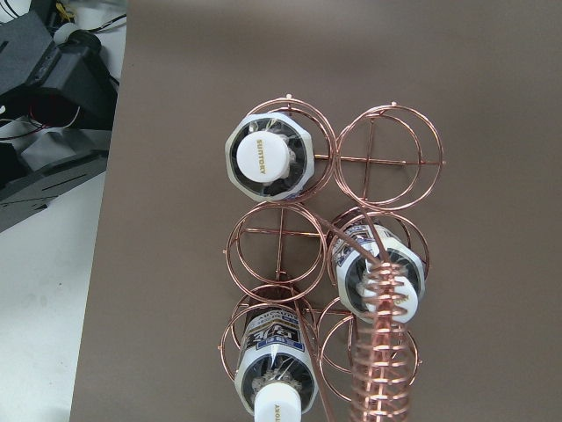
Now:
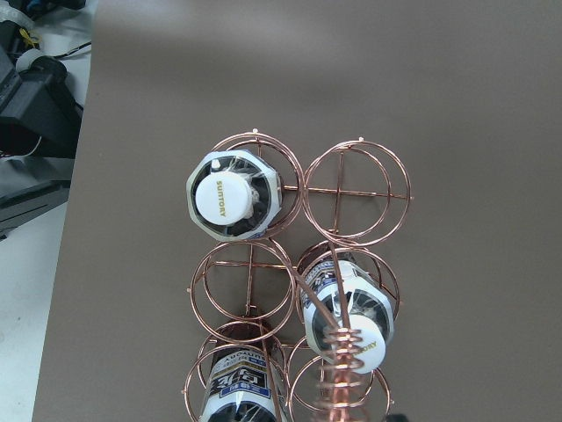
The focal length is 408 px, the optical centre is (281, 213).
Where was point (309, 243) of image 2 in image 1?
[337, 212]
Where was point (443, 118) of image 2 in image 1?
[475, 84]
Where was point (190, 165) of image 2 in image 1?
[224, 134]
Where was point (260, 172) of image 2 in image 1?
[296, 134]
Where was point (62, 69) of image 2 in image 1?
[97, 43]
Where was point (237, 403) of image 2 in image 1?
[273, 355]
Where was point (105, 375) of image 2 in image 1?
[144, 335]
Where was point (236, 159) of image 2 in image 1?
[273, 121]
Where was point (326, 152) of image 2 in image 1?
[357, 118]
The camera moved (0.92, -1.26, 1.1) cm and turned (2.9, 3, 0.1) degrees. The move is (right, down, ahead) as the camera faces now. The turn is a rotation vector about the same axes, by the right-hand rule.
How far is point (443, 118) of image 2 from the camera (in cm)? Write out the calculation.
Same point in image 1: (475, 84)
Lens distortion: small
Without the rotation = (475, 84) rotated by (-2.9, -3, -0.1) degrees = (447, 109)
Disparity in y = 109 - 118 = -9 px, too small to triangulate
Depth by eye ~ 44.0 cm
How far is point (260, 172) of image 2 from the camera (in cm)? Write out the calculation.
Same point in image 1: (296, 134)
Lens distortion: small
Without the rotation = (296, 134) rotated by (-2.9, -3, -0.1) degrees = (274, 155)
Disparity in y = 155 - 172 = -17 px
Pixels from centre = 155 - 213 = -58 px
Depth = (focal length * move down - pixels from centre * move ahead) / disparity = (408 * (-1.26) - (-58) * 1.1) / (-17) = (-514.08 - (-63.8)) / (-17) = -450.28 / (-17) = 26.5 cm
